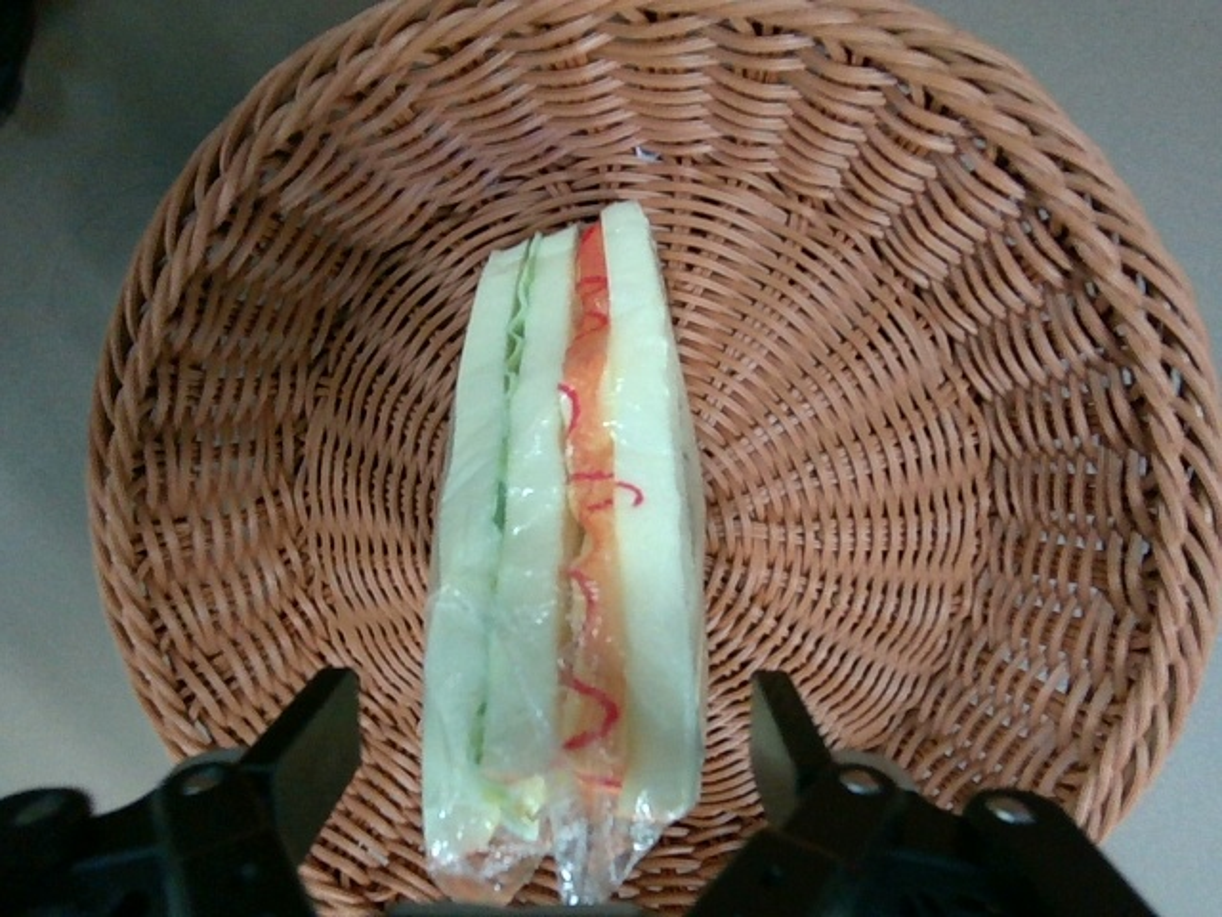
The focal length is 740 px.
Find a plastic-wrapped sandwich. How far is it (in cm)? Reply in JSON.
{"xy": [566, 602], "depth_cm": 13.4}
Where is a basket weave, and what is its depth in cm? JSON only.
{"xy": [944, 352], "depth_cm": 21.1}
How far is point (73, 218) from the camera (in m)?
0.245
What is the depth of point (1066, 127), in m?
0.158
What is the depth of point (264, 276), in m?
0.204
